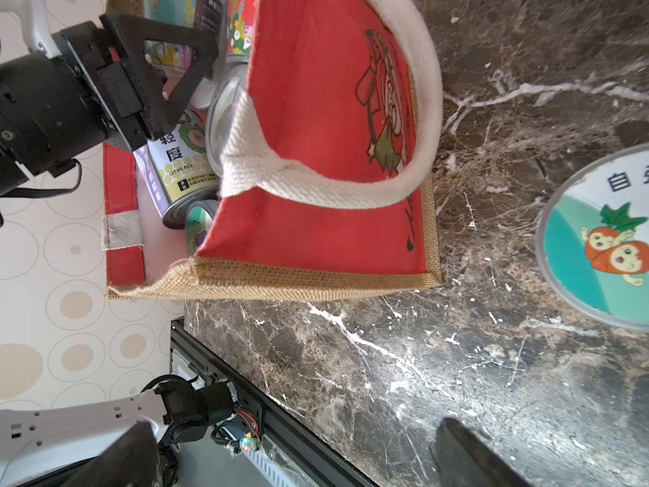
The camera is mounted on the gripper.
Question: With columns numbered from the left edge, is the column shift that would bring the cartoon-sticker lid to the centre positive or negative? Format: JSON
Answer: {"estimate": "negative"}

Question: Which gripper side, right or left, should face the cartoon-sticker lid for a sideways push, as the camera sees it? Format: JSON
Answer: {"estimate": "right"}

